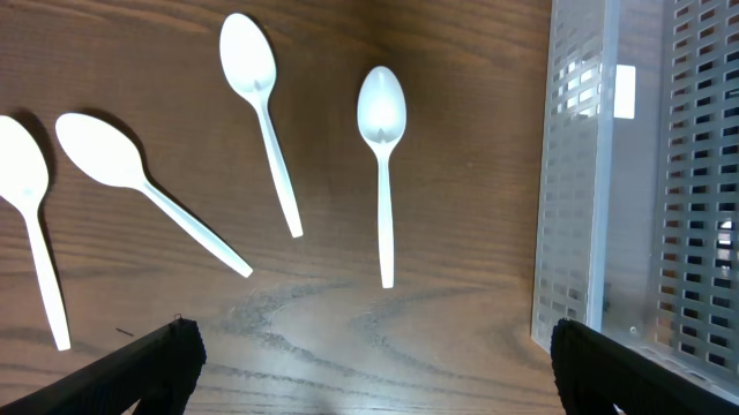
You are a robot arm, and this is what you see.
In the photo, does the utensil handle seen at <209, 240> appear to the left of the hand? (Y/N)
Y
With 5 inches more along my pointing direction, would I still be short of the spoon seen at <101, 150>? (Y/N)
Y
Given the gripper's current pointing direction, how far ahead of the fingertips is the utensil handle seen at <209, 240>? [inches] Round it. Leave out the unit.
7
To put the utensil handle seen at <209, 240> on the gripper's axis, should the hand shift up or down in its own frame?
down
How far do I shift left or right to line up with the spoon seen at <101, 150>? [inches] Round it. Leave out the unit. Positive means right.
-8
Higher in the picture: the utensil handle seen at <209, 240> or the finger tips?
the utensil handle seen at <209, 240>
